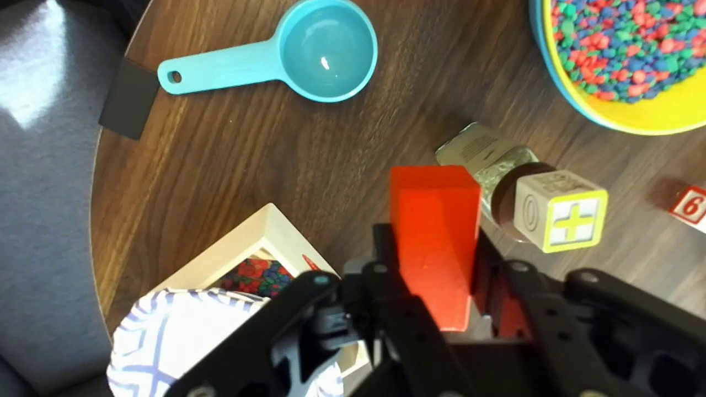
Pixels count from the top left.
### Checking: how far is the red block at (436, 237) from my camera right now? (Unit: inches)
Approximately 6.0 inches.

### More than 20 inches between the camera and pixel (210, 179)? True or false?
False.

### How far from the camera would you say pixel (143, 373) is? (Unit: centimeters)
Approximately 27.1 centimeters.

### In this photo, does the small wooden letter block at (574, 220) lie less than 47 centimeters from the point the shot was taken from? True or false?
True.

